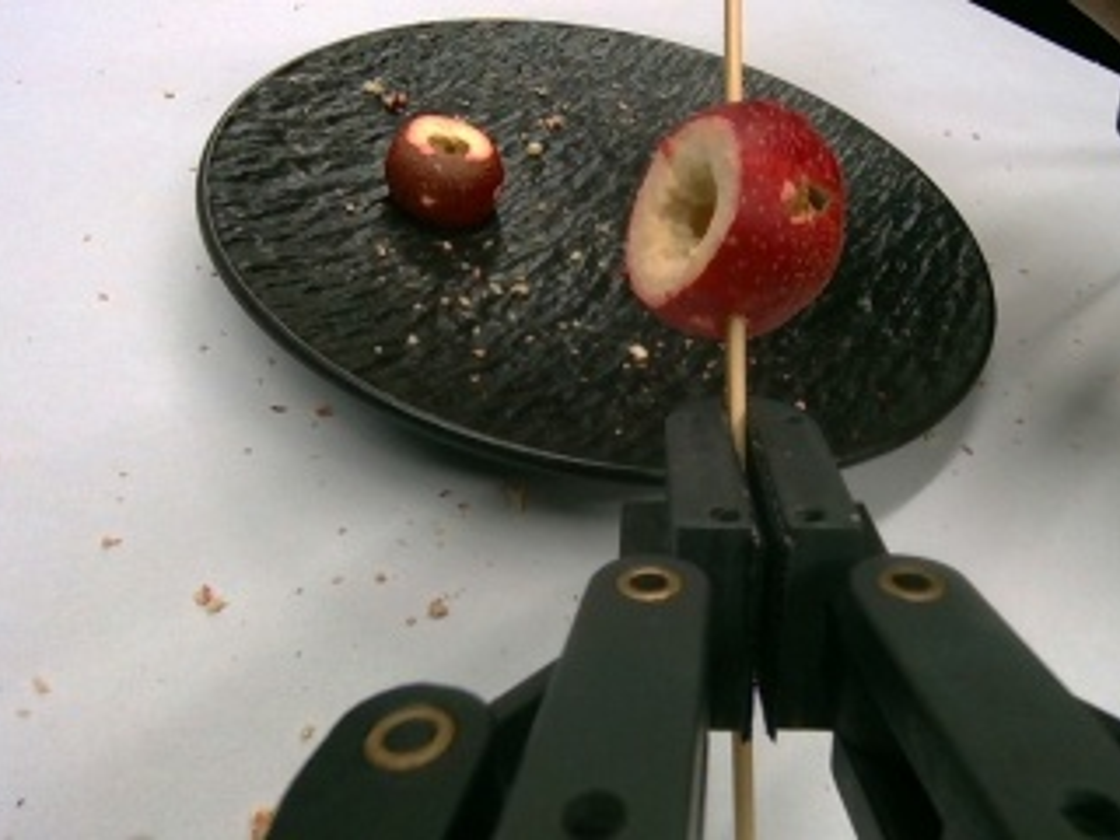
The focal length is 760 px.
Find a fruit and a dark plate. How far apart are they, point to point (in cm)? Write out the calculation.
Fruit: at (446, 173), depth ~ 18.9 cm
Dark plate: at (477, 327), depth ~ 17.3 cm
Difference across the image ~ 4.2 cm
Depth difference = 18.9 - 17.3 = 1.6 cm
Distance = sqrt(difference across the image**2 + depth difference**2) = sqrt(4.2**2 + 1.6**2) = 4.5 cm
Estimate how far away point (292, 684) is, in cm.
12.4
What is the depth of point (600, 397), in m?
0.16
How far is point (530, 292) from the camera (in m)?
0.19
